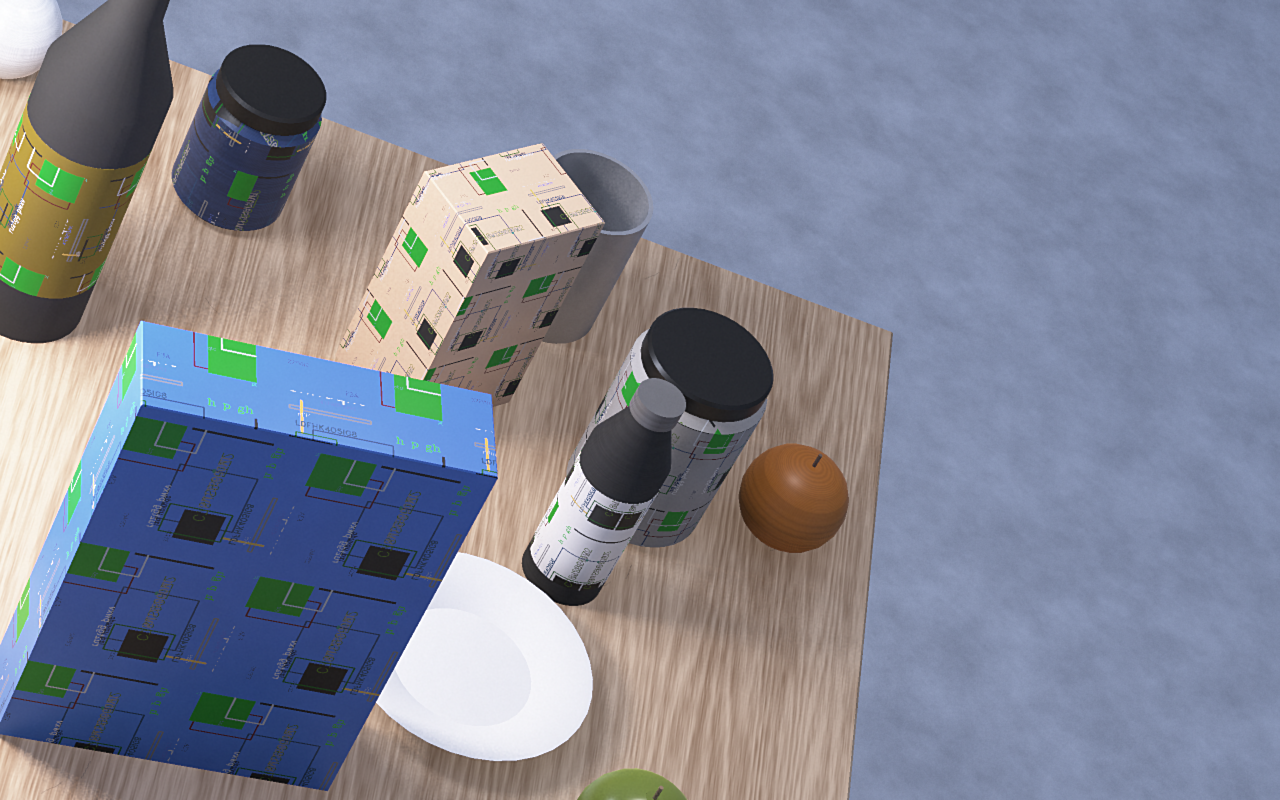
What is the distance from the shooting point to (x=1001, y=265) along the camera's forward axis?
381.2cm

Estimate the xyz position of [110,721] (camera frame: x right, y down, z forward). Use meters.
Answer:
(-0.287, 0.174, 2.194)

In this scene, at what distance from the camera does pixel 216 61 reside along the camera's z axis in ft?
11.755

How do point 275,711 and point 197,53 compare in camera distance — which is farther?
point 197,53

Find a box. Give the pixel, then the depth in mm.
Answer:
(242,557), 2103 mm

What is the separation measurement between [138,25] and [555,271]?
1.027 feet

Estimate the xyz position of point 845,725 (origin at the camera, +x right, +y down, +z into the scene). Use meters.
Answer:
(0.124, 0.196, 2.443)

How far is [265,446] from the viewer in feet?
6.697

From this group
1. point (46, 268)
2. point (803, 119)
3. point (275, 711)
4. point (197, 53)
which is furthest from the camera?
point (803, 119)

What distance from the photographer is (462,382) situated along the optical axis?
2.459 m

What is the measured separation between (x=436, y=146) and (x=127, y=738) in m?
1.475

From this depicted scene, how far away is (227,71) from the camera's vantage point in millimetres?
2470

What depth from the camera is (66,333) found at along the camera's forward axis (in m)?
2.411

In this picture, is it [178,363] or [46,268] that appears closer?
[178,363]

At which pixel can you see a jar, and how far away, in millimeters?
[249,138], 2466 millimeters

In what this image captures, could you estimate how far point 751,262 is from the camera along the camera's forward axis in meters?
3.677

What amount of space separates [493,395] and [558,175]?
0.158m

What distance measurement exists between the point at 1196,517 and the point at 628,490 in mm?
1423

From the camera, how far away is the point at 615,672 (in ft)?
7.874
